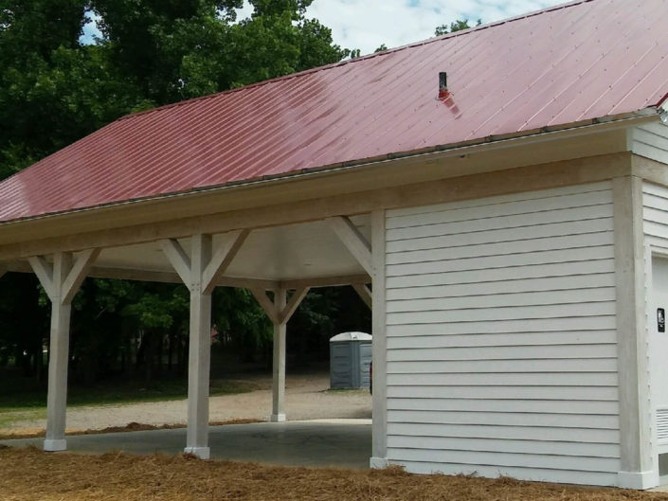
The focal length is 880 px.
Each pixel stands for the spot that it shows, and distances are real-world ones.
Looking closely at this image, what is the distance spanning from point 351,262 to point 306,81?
3.37 meters

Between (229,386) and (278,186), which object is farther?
(229,386)

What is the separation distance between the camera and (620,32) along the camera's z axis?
30.3 feet

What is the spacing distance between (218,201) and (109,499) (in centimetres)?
363

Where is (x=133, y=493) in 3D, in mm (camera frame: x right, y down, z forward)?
(-1859, 2254, 8133)

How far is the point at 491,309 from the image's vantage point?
8148 millimetres

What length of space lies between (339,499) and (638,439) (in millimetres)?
2480

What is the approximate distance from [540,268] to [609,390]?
123cm

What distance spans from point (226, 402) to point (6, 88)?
12260 mm

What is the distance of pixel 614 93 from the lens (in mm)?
7453

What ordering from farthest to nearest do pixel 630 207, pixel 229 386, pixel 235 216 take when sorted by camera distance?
pixel 229 386 → pixel 235 216 → pixel 630 207

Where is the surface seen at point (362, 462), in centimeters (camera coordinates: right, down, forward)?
(32, 235, 974)

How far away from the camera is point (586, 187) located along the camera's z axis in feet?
25.0

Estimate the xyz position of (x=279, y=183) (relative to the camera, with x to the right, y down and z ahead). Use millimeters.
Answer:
(-565, -692, 9039)

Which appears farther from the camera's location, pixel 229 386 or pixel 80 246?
pixel 229 386

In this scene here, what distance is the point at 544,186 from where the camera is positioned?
310 inches

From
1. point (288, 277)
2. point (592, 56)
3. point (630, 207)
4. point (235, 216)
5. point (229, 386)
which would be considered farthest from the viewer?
point (229, 386)

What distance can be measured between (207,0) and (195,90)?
617 cm

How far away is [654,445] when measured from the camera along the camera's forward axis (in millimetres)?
7289

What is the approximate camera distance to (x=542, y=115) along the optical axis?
7.61 meters

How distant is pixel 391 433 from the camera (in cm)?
871

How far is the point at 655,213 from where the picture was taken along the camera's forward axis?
7641 millimetres
